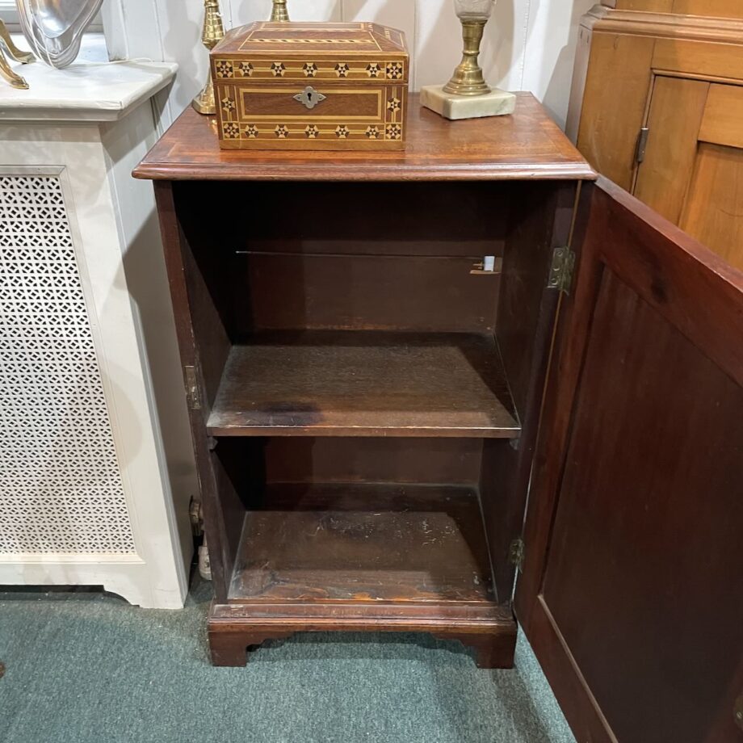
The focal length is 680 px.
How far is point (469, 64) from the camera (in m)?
1.067
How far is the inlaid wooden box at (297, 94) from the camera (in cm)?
91.4
